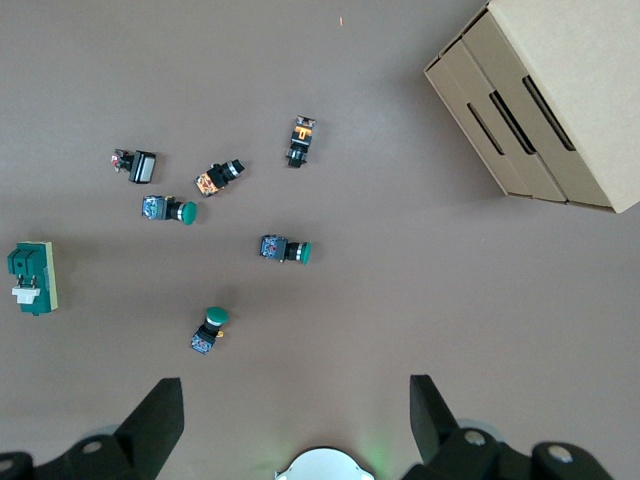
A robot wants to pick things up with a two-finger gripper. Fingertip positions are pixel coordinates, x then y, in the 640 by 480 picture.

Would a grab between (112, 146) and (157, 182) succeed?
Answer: Yes

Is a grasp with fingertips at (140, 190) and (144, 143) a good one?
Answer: Yes

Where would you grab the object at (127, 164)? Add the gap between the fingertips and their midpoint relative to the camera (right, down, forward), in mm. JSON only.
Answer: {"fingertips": [[129, 184], [140, 143]], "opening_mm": 70, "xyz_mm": [-303, -126, 622]}

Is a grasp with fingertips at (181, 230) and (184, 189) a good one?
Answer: Yes

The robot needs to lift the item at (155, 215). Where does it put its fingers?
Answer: [[171, 224], [174, 191]]

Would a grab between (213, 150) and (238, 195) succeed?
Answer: Yes

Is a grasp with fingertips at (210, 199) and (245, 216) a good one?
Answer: No

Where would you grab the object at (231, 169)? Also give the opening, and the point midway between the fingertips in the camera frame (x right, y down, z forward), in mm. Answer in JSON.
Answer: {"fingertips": [[210, 161], [233, 189]], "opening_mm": 57, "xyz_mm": [-162, -107, 625]}

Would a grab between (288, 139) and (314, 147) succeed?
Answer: Yes

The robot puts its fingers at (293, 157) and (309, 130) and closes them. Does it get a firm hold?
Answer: No

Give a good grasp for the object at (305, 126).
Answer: [[286, 139], [316, 148]]

